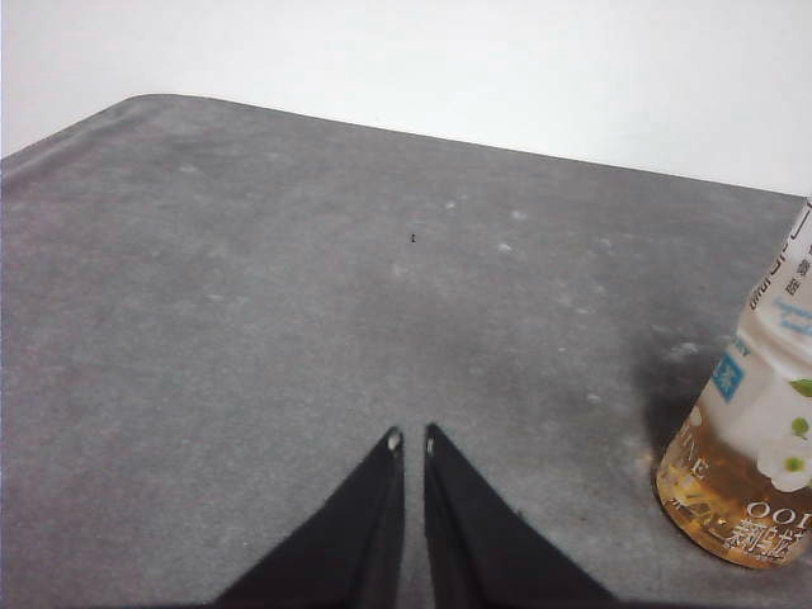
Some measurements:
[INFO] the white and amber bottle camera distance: 23.2cm
